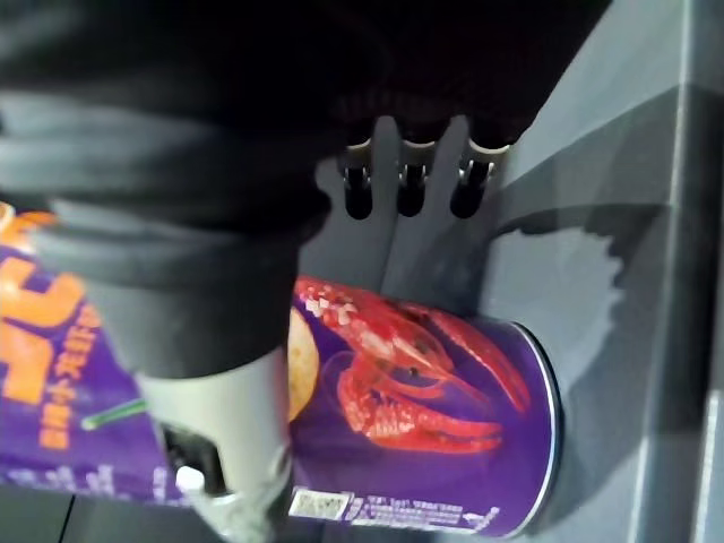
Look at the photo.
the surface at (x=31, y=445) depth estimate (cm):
9
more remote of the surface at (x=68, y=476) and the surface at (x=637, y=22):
surface at (x=637, y=22)
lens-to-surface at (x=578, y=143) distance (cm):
15
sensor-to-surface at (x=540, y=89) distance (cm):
7
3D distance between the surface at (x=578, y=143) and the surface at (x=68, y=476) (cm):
22
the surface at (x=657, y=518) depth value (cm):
9
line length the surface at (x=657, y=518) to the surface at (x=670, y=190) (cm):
10
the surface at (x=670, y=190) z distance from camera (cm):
11
